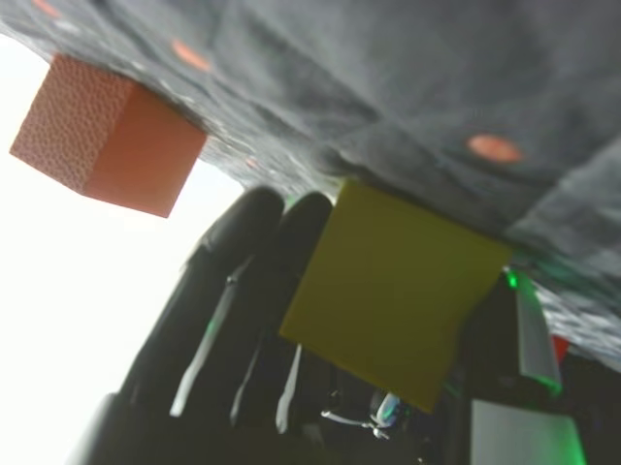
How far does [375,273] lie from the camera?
0.095 meters

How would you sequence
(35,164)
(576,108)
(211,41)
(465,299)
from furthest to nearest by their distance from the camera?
(35,164), (465,299), (211,41), (576,108)

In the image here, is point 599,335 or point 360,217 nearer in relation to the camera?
point 360,217

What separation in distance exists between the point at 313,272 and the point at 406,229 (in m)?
0.029

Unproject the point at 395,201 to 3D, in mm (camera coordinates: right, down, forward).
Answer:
(21, -18, 95)

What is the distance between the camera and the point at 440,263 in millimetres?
92

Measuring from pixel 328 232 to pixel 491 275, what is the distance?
46 millimetres

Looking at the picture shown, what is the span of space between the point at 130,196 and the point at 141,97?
0.044m

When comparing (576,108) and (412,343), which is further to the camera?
(412,343)

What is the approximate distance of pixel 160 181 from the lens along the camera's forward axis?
164mm

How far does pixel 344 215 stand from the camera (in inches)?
3.85

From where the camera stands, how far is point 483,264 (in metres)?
0.090

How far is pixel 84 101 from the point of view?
13.4 centimetres

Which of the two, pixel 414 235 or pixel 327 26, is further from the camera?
pixel 414 235

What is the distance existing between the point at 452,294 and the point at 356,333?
1.12 inches

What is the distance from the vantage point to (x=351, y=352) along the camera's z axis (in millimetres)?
96

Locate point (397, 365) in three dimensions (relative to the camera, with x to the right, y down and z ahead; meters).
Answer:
(0.022, 0.028, 0.093)

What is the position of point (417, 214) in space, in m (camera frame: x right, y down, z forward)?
(0.027, -0.014, 0.093)

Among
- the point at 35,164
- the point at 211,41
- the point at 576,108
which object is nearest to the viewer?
the point at 576,108

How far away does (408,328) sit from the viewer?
9.3 cm

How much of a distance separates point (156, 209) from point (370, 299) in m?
0.130

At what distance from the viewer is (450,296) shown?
0.091 m

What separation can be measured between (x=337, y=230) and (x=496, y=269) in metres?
0.045
